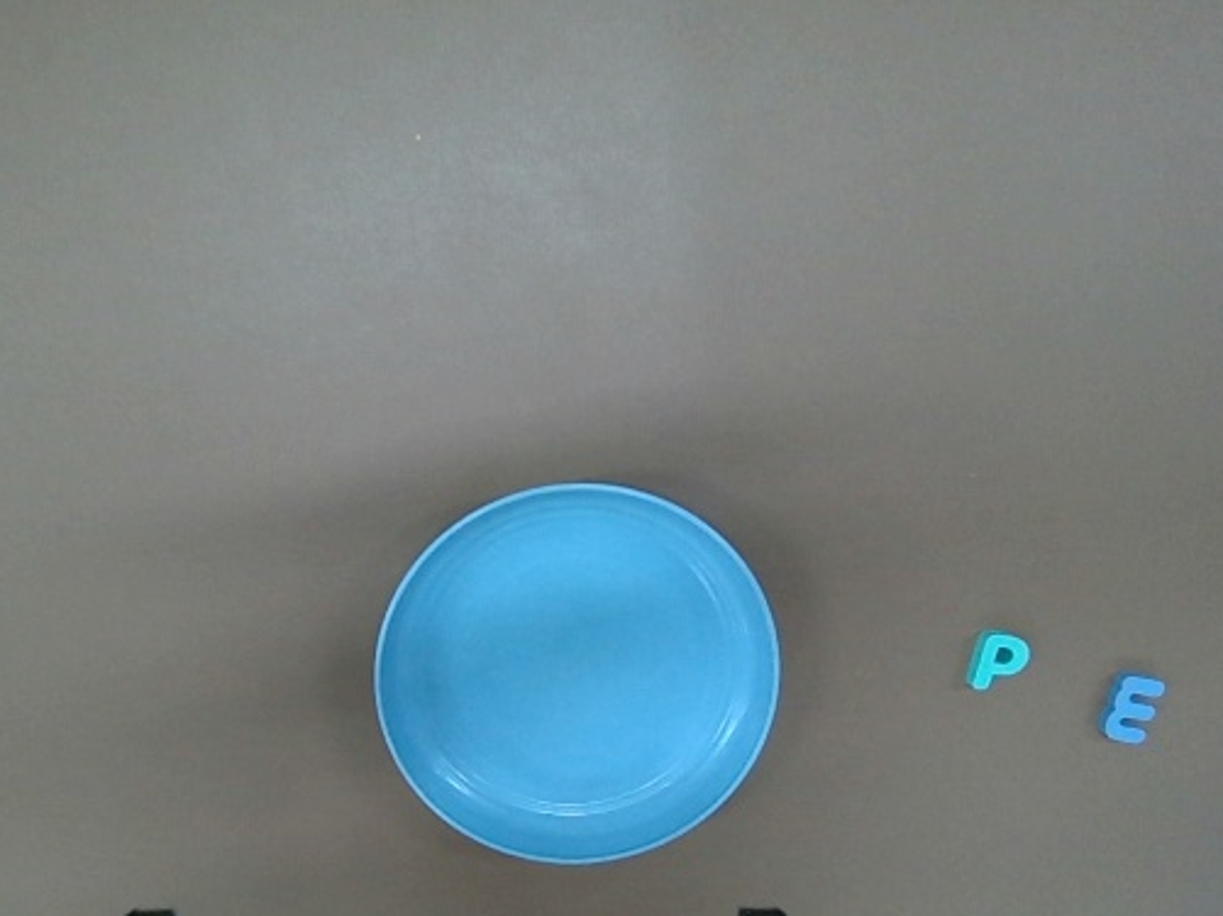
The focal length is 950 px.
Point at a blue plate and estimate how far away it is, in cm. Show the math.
Position in the image: (579, 641)
Edge pixels: (377, 674), (777, 674)
Apparent span = 777 - 377 = 400 px
Actual span ≈ 19.7 cm
Depth = focal length · actual span / apparent span = 950 · 19.7 / 400 = 46.8 cm
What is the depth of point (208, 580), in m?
0.472
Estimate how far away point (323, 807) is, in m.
0.505
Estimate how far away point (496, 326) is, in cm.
44.4
